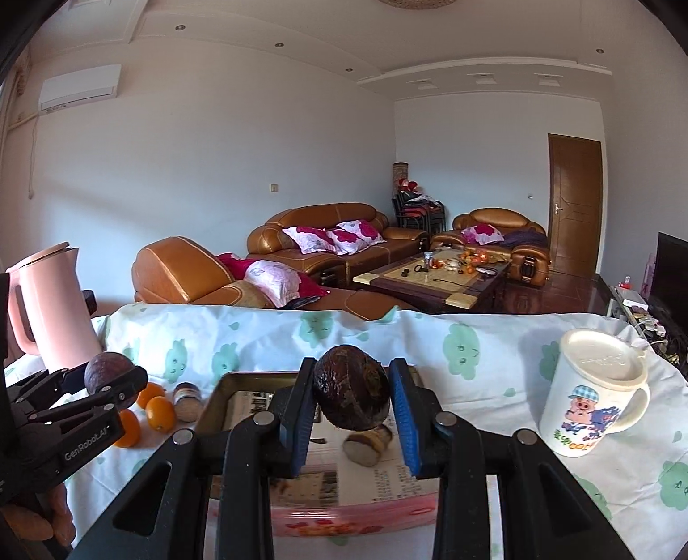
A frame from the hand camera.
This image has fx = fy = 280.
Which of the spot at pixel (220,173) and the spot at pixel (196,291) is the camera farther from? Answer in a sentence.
I'd go with the spot at pixel (220,173).

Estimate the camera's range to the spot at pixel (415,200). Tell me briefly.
Maybe 3.98 m.

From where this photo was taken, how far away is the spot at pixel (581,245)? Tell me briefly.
2.93 m from the camera.

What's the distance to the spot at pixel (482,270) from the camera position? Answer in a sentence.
It's 1.82 m away.

